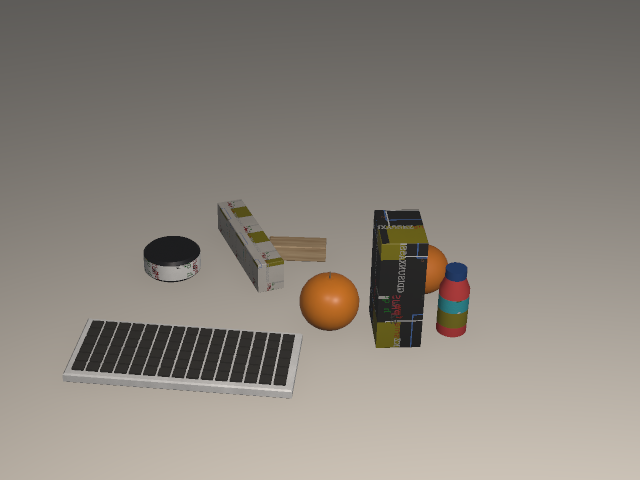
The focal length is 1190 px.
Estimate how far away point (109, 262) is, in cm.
181.9
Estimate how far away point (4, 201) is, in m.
1.975
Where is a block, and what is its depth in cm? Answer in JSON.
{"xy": [300, 248], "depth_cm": 182.1}
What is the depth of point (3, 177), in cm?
204.7
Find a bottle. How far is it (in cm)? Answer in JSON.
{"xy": [453, 301], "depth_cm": 163.9}
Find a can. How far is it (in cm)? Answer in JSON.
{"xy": [172, 258], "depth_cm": 176.7}
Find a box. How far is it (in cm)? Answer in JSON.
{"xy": [251, 246], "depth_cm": 177.6}
